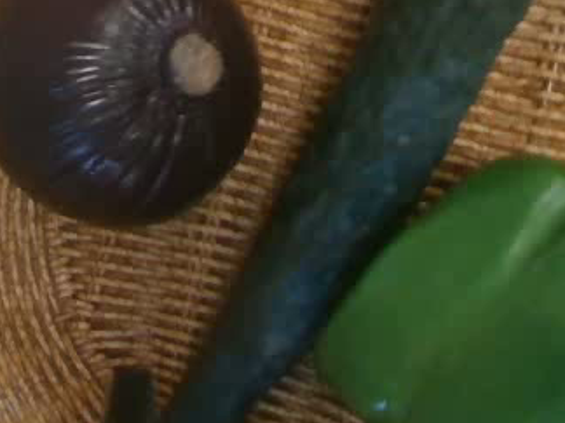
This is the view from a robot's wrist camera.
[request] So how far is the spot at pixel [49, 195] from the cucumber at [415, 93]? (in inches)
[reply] Around 4.0 in.
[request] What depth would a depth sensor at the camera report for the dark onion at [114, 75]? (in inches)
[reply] Depth: 10.5 in.
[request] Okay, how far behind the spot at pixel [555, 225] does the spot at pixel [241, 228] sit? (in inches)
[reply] The spot at pixel [241, 228] sits 2.8 in further back.
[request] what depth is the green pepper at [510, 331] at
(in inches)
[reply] About 9.8 in from the camera.
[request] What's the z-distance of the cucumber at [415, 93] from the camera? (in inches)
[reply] It's roughly 10.8 in from the lens.
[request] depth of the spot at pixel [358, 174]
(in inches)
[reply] Estimated at 11.0 in.
